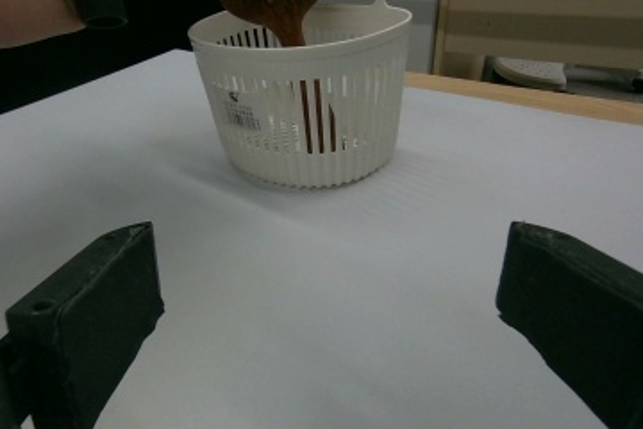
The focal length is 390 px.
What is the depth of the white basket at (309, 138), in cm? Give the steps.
Physical size ≈ 13.6 cm
Edge pixels: (210, 104), (402, 89)
Apparent size = sqrt((402 - 210)^2 + (104 - 89)^2) = 193 px
Depth = focal length * physical size / apparent size = 390 * 13.6 / 193 = 27.5 cm
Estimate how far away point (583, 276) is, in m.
0.070
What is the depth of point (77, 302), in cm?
6.1
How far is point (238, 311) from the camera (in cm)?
20.4
